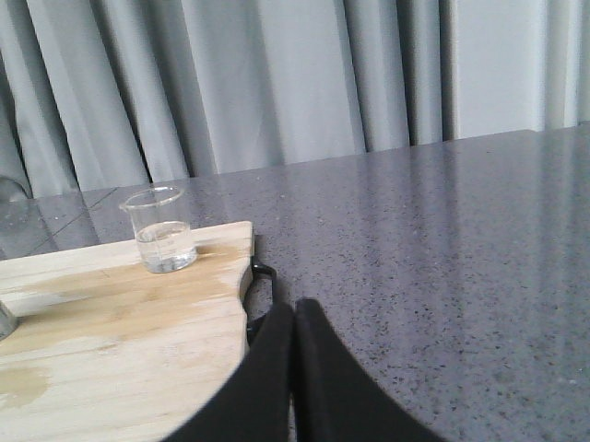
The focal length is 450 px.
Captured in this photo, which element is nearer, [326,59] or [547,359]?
[547,359]

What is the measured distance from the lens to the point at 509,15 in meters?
0.66

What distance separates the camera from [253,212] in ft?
1.78

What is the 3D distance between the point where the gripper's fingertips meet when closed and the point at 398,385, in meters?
0.14

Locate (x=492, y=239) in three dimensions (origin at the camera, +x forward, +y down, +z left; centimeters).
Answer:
(38.0, 2.4, -16.3)

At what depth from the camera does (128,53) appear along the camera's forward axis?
0.69m

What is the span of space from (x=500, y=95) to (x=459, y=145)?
10.3cm

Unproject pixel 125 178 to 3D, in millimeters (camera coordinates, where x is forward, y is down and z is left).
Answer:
(761, -56, 290)

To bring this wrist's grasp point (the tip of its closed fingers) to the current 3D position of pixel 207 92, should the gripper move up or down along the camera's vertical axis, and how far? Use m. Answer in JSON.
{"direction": "up", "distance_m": 0.216}

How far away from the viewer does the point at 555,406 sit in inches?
8.33

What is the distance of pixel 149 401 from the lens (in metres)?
0.23

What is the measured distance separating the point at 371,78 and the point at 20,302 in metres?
0.55

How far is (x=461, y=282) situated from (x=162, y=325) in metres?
0.21

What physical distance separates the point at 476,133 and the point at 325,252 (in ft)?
1.45

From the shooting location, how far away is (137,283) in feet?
1.19

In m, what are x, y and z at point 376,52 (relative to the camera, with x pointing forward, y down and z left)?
(0.688, -0.241, -0.118)

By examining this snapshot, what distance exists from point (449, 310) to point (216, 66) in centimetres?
53.8

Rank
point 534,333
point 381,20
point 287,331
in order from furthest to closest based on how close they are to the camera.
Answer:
point 381,20
point 534,333
point 287,331

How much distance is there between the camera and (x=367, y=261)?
0.37 meters

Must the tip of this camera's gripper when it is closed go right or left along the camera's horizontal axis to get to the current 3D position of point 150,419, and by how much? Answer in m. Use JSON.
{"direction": "left", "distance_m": 0.071}

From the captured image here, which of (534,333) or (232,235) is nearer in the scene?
(534,333)

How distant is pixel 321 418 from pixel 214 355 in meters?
0.20

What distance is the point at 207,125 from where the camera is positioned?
722 mm

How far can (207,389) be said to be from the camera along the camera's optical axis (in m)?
0.23

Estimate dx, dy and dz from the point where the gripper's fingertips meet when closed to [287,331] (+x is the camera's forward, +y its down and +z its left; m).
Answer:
(-0.022, -0.006, 0.003)

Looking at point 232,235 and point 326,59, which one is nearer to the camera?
point 232,235

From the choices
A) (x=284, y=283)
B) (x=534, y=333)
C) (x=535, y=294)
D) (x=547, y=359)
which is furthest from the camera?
(x=284, y=283)
